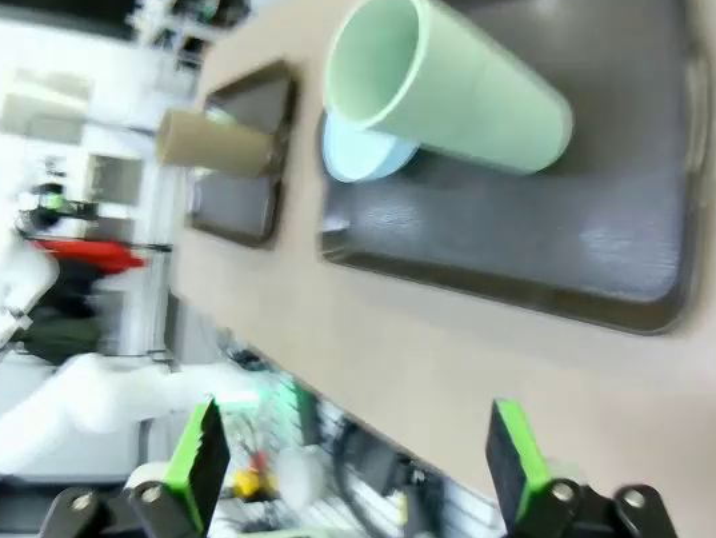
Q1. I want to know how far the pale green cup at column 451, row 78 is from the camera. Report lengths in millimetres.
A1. 228

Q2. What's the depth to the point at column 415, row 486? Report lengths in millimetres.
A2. 569

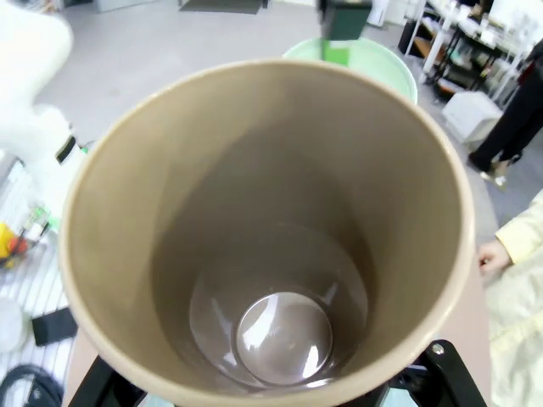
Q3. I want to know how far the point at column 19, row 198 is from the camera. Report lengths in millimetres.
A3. 572

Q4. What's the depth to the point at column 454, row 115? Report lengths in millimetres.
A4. 1916

